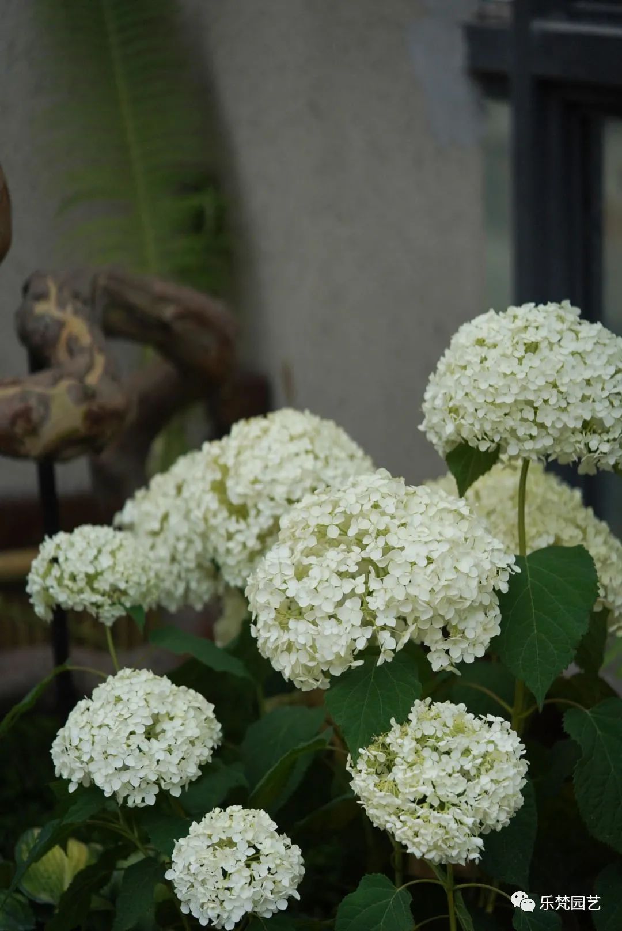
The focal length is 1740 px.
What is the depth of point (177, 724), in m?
1.252
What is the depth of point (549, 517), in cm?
141.7
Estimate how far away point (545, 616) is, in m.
1.226
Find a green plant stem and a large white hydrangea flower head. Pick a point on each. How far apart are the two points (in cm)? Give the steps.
Green plant stem: pixel (522, 552), depth ≈ 131.4 cm
Large white hydrangea flower head: pixel (376, 579), depth ≈ 117.9 cm
Offset in the image plane ≈ 11.5 cm
Depth offset = 131.4 - 117.9 = 13.5 cm
Total distance = √(offset in the image plane² + depth offset²) = √(11.5² + 13.5²) = 17.7 cm
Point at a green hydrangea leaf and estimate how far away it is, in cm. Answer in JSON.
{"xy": [546, 613], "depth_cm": 122.7}
